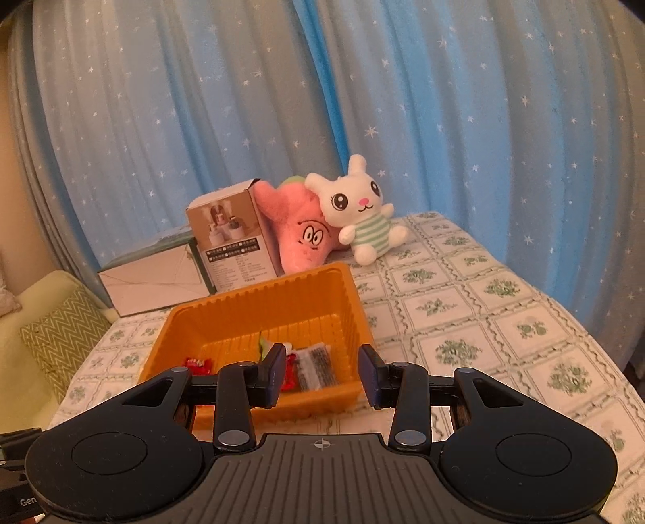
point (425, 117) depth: 610 millimeters
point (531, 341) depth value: 277 millimeters
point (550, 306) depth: 310 millimeters
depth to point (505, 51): 454 millimeters
